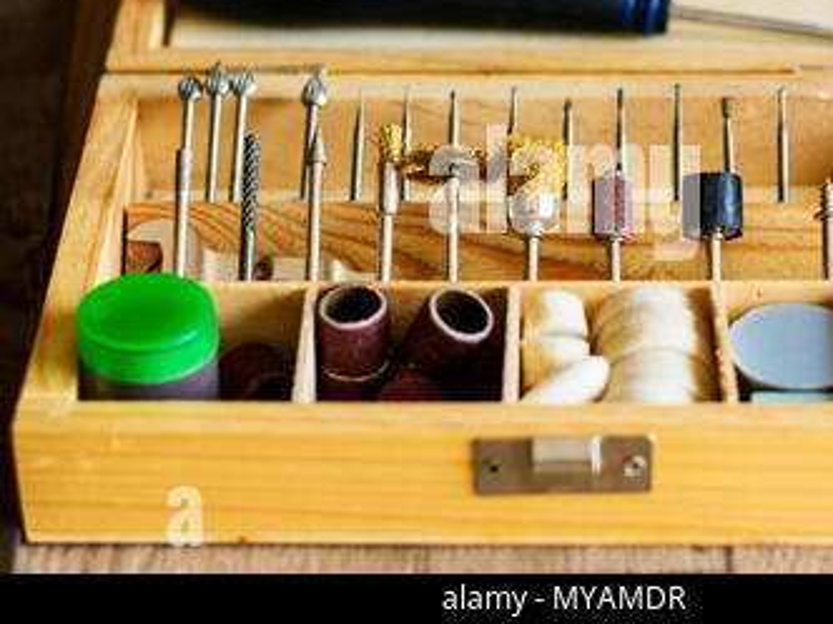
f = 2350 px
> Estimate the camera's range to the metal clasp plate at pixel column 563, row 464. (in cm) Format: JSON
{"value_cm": 41.7}
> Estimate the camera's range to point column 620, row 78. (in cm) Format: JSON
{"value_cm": 50.7}
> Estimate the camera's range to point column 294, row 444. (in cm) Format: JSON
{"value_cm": 41.6}
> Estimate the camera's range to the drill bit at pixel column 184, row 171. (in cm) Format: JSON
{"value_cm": 46.3}
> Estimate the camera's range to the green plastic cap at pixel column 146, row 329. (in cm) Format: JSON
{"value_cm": 42.0}
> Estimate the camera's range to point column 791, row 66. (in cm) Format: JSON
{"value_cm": 51.0}
